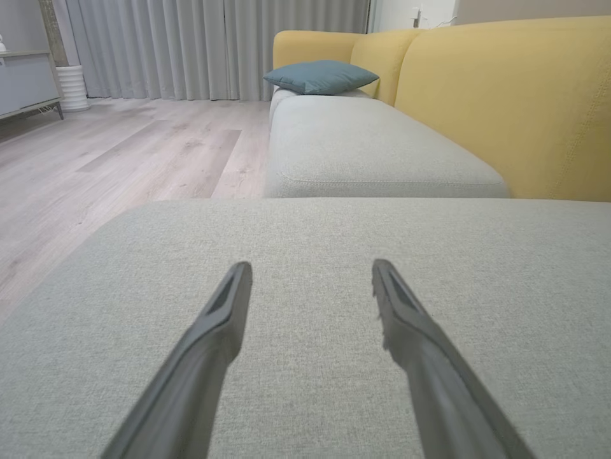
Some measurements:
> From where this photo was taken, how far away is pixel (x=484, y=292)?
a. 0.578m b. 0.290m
b. 0.290m
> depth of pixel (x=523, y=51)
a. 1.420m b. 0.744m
b. 0.744m
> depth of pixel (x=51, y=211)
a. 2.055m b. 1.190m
b. 1.190m
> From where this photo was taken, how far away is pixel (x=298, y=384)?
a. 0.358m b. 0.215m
b. 0.215m
